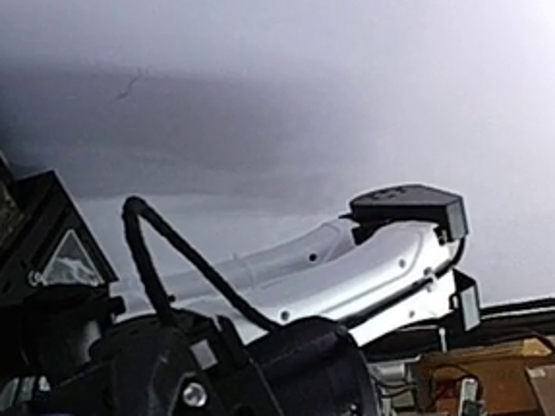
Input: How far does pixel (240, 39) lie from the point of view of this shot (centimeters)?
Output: 57.3 cm.
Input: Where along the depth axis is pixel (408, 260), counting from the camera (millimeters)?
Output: 420 mm.
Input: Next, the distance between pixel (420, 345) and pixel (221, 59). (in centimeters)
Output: 37.6 cm.
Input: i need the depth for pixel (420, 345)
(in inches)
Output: 28.4 in.
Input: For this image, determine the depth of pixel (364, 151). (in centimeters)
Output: 62.3 cm.
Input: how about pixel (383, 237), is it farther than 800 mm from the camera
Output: Nope.
